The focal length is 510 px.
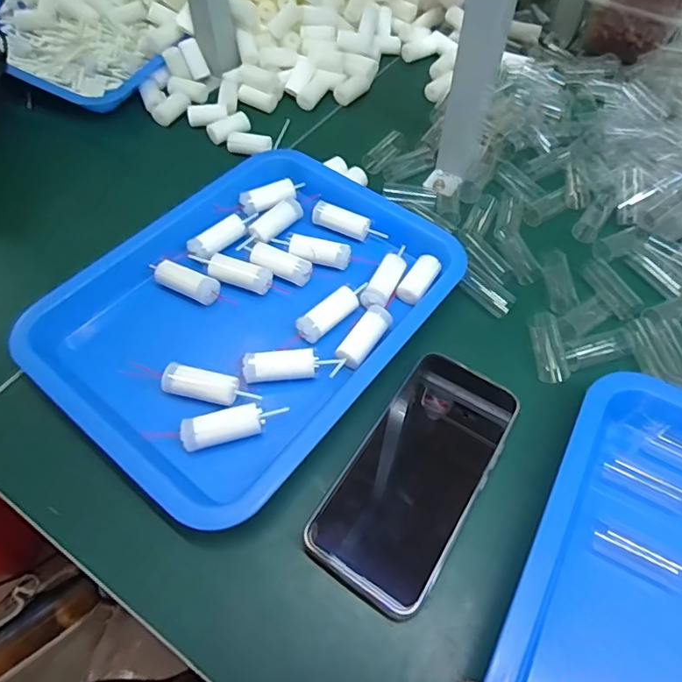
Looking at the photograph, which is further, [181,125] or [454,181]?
[181,125]

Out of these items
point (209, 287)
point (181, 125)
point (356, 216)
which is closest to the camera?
point (209, 287)

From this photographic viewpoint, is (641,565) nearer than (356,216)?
Yes

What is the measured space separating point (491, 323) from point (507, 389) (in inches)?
2.23

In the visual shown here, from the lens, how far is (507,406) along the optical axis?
342mm

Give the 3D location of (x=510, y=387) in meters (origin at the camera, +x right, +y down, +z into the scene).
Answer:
(0.121, 0.032, 0.358)

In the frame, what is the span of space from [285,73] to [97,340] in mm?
360

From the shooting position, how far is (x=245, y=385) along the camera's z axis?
0.351m

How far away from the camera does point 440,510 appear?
303 millimetres

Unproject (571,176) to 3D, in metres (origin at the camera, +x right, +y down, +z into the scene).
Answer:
(0.220, -0.157, 0.468)

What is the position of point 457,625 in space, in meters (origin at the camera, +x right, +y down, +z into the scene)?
(0.064, 0.156, 0.287)

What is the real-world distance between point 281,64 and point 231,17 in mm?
69

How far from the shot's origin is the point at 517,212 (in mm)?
443

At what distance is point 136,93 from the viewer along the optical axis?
1.761 ft

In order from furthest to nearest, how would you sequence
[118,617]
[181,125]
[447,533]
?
[118,617], [181,125], [447,533]

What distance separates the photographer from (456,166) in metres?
0.472

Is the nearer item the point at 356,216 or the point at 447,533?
the point at 447,533

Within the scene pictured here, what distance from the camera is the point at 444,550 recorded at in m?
0.295

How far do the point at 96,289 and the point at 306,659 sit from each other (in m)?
0.286

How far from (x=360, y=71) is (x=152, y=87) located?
0.230m

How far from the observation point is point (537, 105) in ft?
1.680

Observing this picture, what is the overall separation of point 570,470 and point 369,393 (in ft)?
0.426

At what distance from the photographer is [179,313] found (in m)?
0.393
